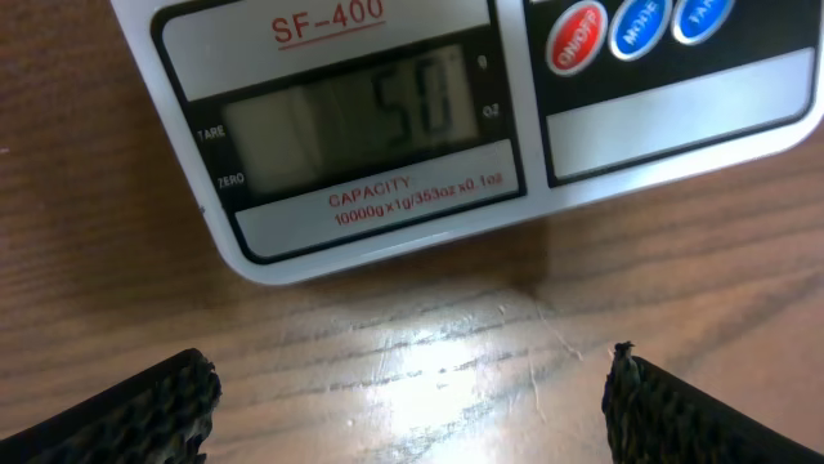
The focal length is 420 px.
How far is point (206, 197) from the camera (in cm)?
9.3
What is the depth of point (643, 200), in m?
0.12
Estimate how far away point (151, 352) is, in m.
0.12
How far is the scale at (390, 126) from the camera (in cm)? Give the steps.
Physical span ≈ 14.9 cm
Edges: (171, 142), (797, 142)
Apparent span = 797 - 171 = 626 px
Distance from the camera = focal length * physical span / apparent span = 420 * 14.9 / 626 = 10.0 cm
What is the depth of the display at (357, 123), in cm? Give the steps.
Physical span ≈ 5.2 cm
Edges: (240, 154), (471, 94)
Apparent span = sqrt((471 - 240)^2 + (154 - 94)^2) = 239 px
Distance from the camera = focal length * physical span / apparent span = 420 * 5.2 / 239 = 9.1 cm
